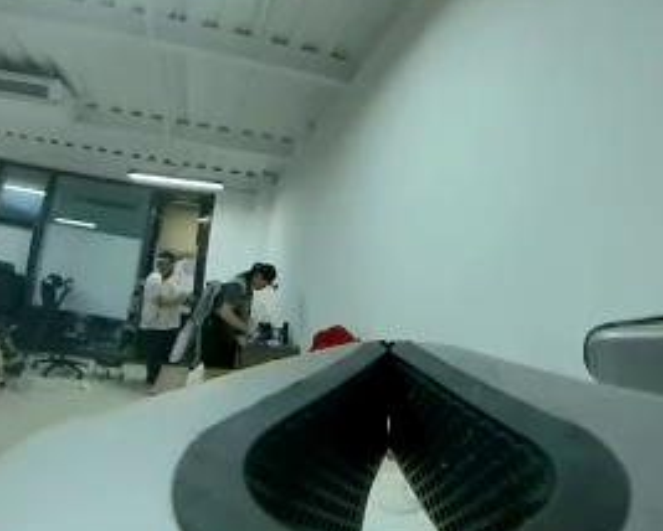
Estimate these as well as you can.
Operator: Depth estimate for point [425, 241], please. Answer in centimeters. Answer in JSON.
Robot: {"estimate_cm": 154}
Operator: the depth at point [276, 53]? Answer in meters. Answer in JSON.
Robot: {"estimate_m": 2.43}
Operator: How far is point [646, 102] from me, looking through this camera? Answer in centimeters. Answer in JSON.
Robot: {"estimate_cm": 63}
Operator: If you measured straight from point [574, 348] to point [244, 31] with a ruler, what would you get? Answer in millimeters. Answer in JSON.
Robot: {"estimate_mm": 2687}
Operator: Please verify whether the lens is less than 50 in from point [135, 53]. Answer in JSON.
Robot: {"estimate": false}
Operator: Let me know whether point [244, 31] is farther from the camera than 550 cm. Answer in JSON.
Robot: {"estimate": false}
